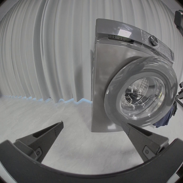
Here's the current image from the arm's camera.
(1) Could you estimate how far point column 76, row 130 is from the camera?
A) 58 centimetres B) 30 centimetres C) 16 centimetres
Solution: A
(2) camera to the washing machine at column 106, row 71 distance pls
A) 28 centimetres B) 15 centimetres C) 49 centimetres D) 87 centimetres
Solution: A
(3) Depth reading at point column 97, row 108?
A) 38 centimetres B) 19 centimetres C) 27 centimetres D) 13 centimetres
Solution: A
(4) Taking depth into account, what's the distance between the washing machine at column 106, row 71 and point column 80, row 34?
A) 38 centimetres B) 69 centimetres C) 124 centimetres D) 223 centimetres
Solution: B
